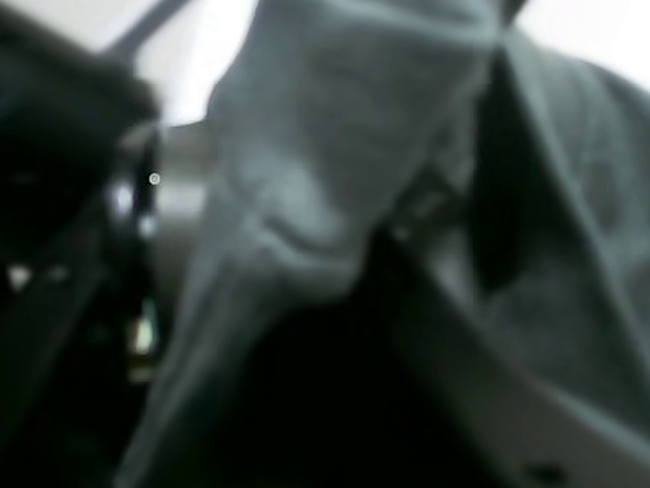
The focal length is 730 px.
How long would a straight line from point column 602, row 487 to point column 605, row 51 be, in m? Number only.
0.210
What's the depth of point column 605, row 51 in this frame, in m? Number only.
0.241
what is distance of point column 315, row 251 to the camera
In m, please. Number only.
0.086
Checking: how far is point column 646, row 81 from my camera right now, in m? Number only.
0.234
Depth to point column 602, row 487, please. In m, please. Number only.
0.058
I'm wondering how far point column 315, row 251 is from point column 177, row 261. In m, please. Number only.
0.020
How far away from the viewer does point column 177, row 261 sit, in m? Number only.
0.094
